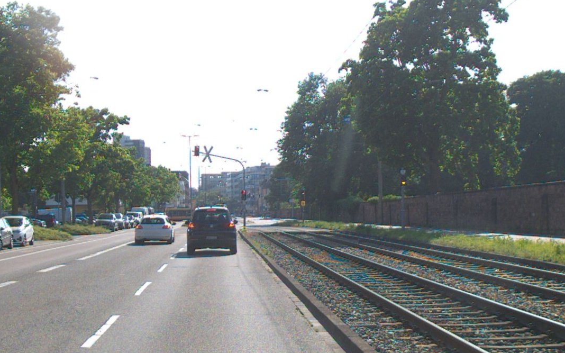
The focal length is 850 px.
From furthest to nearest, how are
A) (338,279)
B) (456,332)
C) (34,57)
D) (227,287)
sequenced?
(34,57), (338,279), (227,287), (456,332)

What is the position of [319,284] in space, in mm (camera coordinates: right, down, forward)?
(697, 1954, 16184)

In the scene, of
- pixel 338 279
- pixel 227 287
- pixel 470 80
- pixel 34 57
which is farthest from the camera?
pixel 470 80

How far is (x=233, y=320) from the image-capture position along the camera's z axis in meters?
11.5

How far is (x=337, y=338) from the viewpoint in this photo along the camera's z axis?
10085mm

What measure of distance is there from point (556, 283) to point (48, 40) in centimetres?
3482

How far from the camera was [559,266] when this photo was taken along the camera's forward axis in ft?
65.9

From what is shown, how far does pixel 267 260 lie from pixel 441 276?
751 cm

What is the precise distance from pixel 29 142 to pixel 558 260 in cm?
3970

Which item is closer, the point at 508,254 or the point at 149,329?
the point at 149,329

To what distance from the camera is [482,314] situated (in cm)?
1237

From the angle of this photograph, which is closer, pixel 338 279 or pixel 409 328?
pixel 409 328

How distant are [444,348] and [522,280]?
7.62m

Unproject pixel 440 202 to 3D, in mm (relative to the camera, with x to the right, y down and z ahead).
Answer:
(10054, 1621, 55420)

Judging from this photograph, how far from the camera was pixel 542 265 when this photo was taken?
19.6m

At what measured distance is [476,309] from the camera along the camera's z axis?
13.0 m

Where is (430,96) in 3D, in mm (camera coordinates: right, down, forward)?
(10068, -5171, 59516)

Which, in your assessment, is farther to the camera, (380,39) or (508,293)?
(380,39)

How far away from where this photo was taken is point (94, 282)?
17.2m

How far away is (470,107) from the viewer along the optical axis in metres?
56.3

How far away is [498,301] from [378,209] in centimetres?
6018

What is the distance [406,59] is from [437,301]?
156 ft

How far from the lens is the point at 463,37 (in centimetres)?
5835
